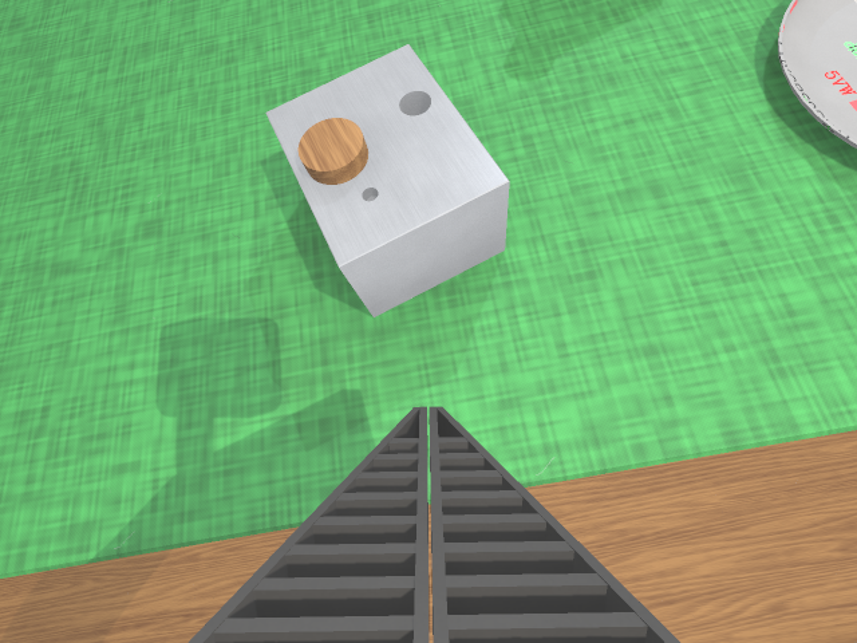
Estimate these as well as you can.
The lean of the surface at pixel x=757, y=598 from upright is 90°.
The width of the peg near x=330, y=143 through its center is 1 inch.
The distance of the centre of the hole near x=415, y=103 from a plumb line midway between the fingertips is 6 inches.
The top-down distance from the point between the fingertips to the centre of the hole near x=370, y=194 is 4 inches.
